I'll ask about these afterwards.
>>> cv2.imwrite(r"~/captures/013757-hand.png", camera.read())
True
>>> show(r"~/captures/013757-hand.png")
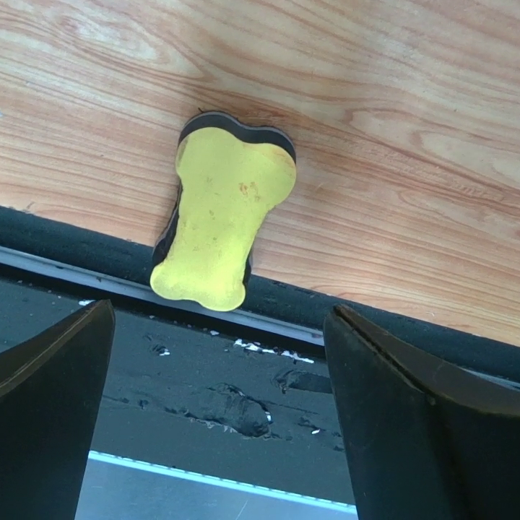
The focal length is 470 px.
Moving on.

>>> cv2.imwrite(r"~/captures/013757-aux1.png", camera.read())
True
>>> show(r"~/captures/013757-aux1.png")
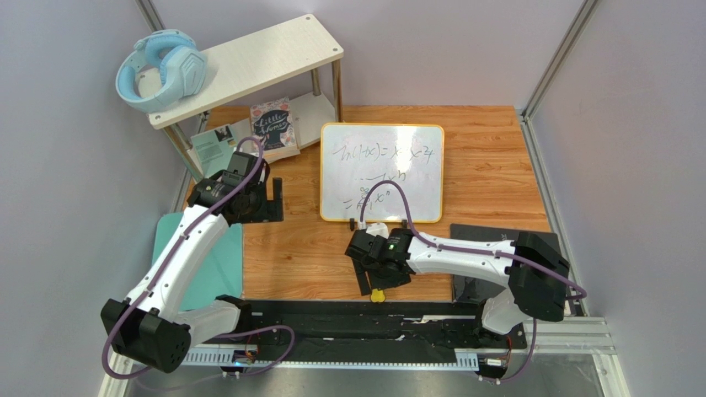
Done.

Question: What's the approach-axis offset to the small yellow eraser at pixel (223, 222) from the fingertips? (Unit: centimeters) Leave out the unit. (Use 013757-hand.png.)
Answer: 2.9

